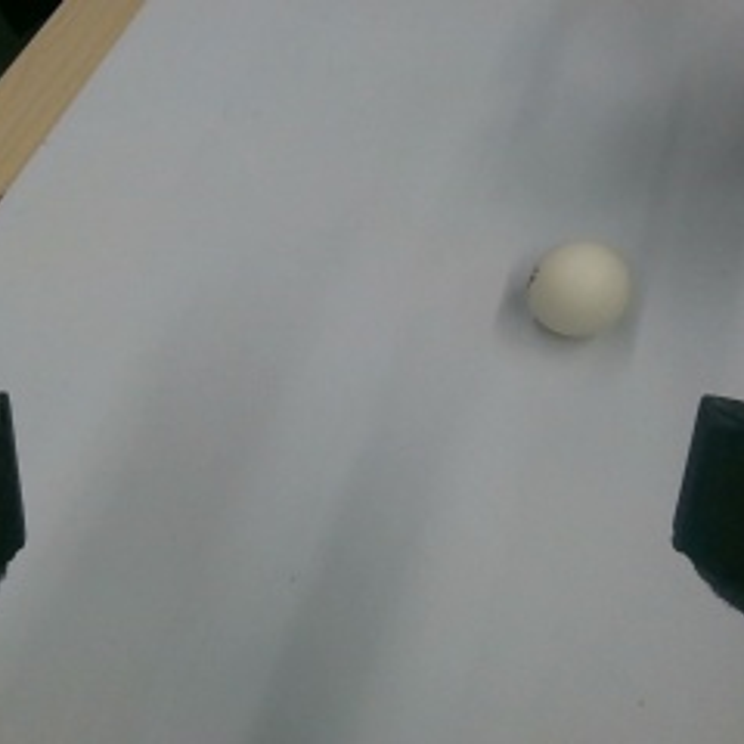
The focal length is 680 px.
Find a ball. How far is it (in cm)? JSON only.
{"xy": [581, 286], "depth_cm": 26.7}
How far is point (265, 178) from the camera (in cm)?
37.2
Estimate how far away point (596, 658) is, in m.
0.234
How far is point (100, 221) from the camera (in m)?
0.378
